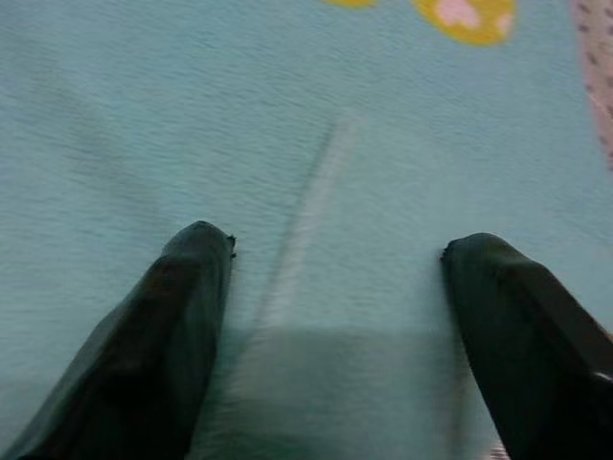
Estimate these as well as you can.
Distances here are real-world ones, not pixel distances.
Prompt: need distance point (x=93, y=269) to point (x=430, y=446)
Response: 8.7 centimeters

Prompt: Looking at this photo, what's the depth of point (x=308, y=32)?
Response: 13.3 centimeters

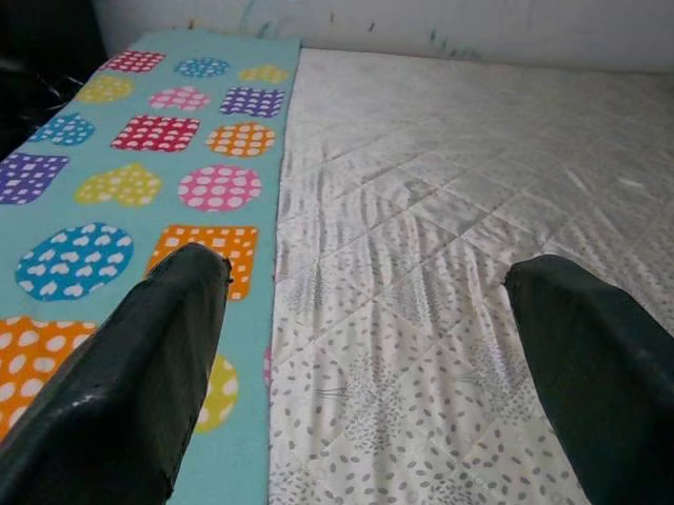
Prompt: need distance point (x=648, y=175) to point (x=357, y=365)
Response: 75.1 centimeters

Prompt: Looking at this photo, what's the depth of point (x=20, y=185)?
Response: 66.2 centimeters

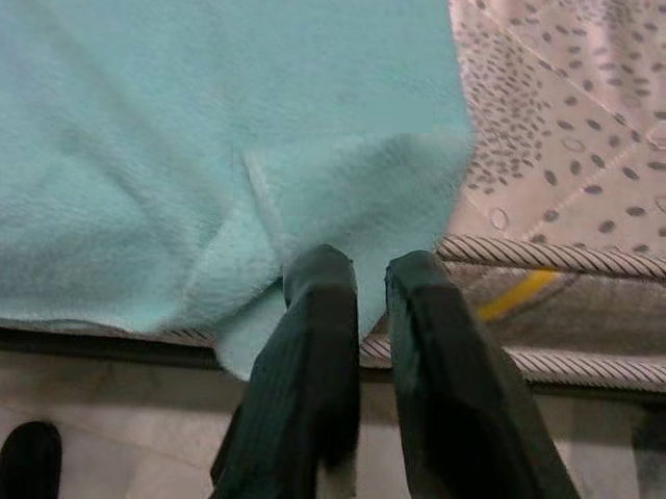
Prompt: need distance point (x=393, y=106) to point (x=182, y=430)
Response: 52.8 centimeters

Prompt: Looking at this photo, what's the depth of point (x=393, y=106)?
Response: 20.1 centimeters

